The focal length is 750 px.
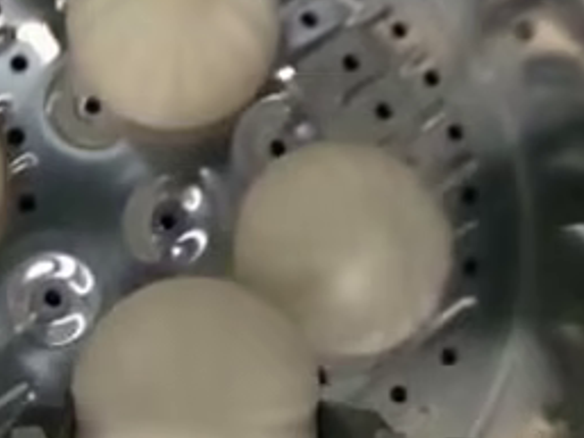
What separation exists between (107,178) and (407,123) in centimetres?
11.6

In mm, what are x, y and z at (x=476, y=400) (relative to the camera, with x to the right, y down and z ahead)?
(66, 67, 289)

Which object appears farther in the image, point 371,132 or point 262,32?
point 371,132

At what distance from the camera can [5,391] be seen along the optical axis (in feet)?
0.829

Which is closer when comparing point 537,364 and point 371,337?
point 371,337

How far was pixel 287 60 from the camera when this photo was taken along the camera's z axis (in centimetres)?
29.1

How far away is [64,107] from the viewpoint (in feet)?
0.886

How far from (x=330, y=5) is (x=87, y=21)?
9.9 cm

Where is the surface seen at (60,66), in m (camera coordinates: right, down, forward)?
(-0.087, -0.058, 0.272)

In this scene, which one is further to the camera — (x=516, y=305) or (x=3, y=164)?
(x=516, y=305)

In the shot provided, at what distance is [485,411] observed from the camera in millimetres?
288

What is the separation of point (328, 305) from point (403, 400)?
0.201 ft

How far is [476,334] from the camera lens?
29.3 cm

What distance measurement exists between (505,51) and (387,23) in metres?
0.045

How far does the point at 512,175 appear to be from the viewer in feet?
0.976

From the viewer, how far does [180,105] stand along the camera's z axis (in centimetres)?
25.6

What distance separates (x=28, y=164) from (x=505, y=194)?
17.9cm

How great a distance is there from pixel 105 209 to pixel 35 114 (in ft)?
0.146

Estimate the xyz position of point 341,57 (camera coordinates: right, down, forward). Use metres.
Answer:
(0.018, -0.062, 0.296)

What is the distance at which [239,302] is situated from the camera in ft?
0.774

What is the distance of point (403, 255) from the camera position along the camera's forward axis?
0.244 metres
